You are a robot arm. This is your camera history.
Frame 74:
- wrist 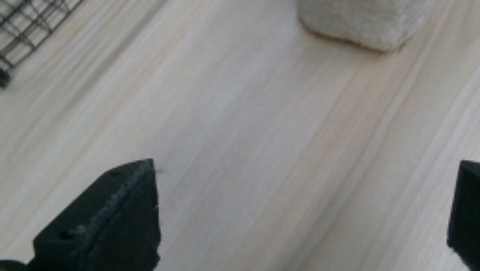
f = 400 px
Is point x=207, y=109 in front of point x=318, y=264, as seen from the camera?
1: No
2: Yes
1
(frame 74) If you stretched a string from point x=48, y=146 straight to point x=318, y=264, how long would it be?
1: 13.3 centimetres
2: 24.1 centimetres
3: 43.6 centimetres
1
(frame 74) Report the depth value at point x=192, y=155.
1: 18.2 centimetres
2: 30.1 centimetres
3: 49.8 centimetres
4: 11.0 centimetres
1
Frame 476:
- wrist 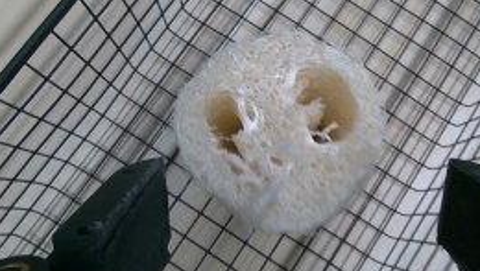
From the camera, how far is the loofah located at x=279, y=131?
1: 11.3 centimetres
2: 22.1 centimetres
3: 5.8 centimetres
1
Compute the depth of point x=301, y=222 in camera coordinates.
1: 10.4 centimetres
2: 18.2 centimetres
1
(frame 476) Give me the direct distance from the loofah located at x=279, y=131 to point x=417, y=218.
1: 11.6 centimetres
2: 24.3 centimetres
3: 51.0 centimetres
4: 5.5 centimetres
1
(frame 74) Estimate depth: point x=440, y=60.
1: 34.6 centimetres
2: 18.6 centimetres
2
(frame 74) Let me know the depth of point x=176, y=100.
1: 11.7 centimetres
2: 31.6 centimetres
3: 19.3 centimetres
3
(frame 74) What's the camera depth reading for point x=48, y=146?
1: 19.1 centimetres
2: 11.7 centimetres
1
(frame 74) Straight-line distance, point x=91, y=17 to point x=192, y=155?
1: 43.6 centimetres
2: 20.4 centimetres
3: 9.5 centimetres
3
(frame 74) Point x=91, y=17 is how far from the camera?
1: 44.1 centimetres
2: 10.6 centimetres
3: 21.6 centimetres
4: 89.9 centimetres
3
